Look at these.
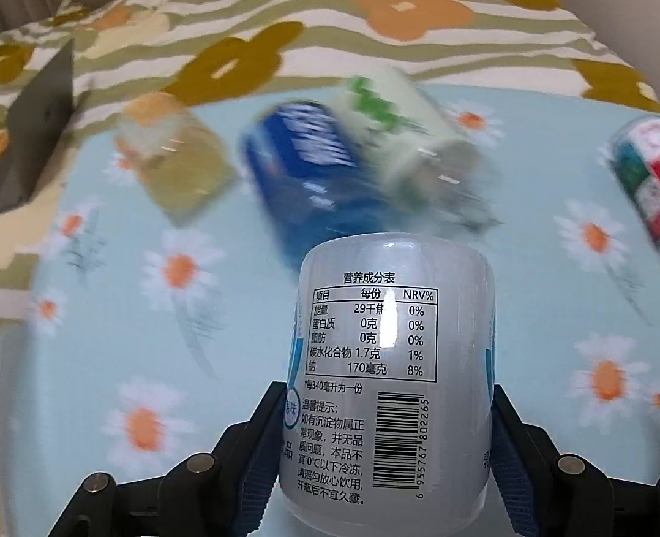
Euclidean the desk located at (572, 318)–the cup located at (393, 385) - 18 centimeters
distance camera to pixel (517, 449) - 7 centimeters
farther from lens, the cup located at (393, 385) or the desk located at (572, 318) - the desk
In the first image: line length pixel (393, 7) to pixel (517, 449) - 85 centimeters
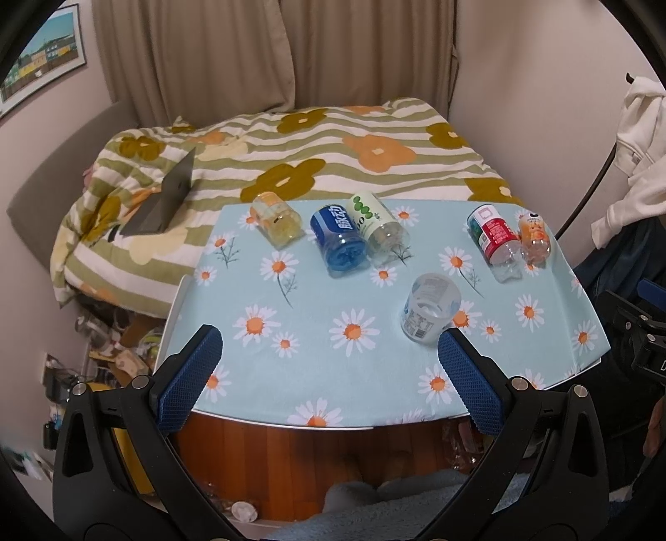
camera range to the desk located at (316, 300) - 36 centimeters
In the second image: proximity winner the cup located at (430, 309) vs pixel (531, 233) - the cup located at (430, 309)
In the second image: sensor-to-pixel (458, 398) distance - 25 centimeters
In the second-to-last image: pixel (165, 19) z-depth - 75 centimeters
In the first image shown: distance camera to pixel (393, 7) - 67 centimeters
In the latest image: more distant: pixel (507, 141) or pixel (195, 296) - pixel (507, 141)
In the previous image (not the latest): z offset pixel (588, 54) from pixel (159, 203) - 26 centimeters
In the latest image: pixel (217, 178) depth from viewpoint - 92 centimeters
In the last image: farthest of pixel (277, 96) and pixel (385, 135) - pixel (277, 96)
